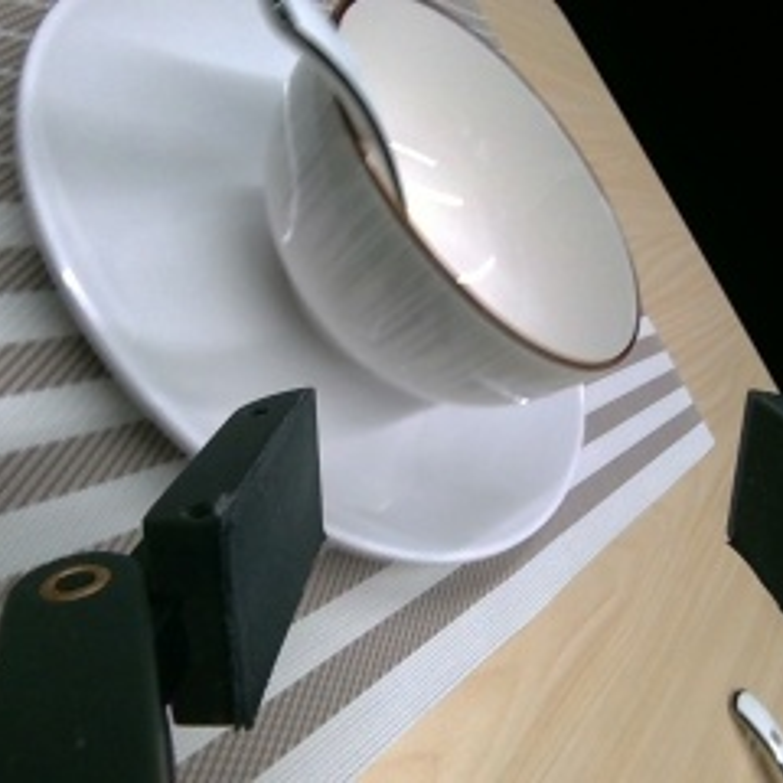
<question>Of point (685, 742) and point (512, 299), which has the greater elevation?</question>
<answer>point (512, 299)</answer>
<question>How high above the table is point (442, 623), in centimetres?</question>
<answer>0</answer>
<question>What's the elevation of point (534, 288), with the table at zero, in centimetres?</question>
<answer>5</answer>
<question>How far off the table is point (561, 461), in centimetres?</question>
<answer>2</answer>
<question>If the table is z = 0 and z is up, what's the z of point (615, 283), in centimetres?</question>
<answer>7</answer>
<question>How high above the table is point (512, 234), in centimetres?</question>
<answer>5</answer>
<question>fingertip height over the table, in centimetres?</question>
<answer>9</answer>
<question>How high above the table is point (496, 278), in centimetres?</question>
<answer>4</answer>
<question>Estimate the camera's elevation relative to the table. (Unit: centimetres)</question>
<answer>15</answer>
